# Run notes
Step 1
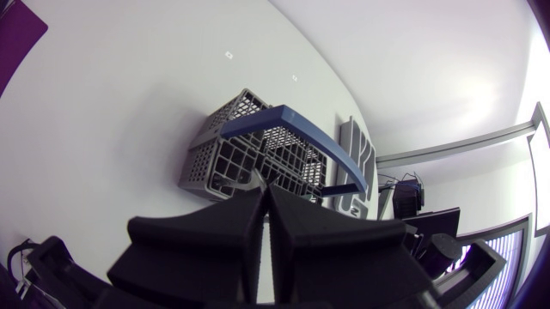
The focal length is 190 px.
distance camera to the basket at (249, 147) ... 24 centimetres.
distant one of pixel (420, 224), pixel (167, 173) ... Pixel (420, 224).
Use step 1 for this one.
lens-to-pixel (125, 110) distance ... 24 centimetres.
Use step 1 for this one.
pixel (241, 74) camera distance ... 43 centimetres.
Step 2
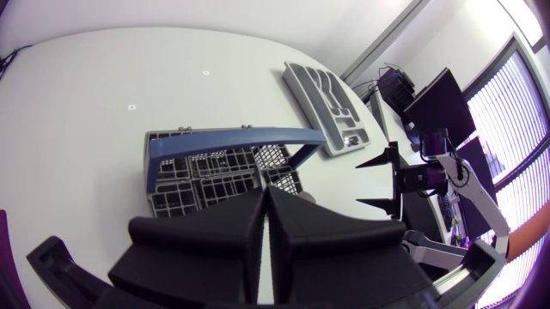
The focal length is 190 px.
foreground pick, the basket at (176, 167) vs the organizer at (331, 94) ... The basket.
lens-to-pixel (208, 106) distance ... 45 centimetres.
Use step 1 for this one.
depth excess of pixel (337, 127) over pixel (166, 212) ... 44 centimetres.
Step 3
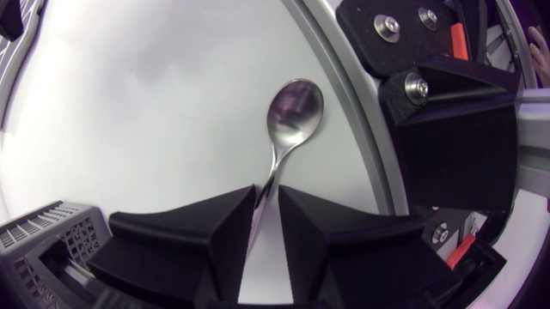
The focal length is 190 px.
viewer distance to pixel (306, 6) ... 9 centimetres.
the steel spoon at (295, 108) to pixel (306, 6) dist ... 6 centimetres.
